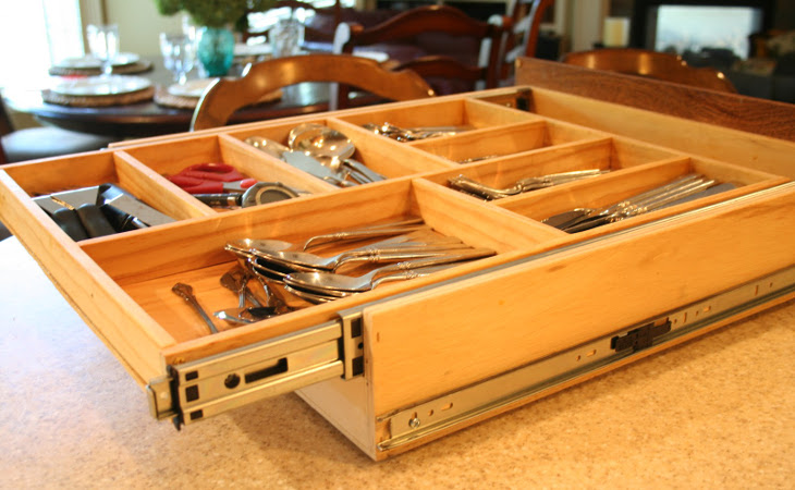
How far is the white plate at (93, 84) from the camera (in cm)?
218.2
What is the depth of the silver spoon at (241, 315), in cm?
68.0
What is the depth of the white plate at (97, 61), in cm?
266.3
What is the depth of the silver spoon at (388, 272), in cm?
70.2
